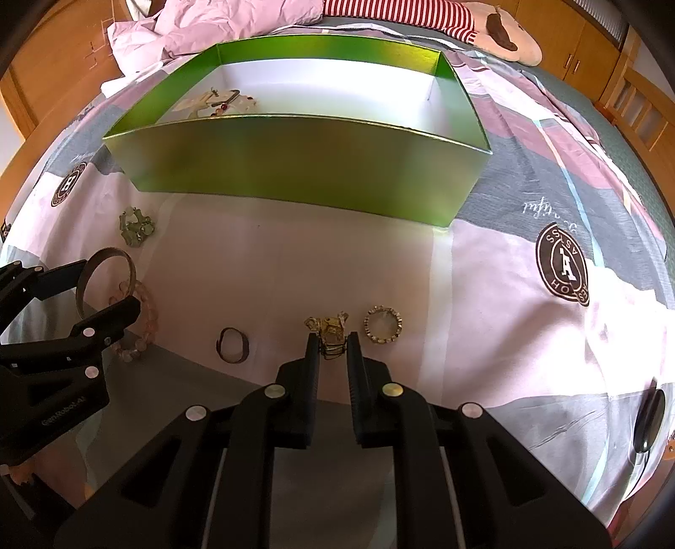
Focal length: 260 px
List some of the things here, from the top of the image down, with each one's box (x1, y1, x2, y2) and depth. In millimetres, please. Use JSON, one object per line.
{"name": "green box", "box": [104, 34, 491, 226], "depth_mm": 132}
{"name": "pink bead bracelet", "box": [108, 280, 158, 363], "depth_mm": 141}

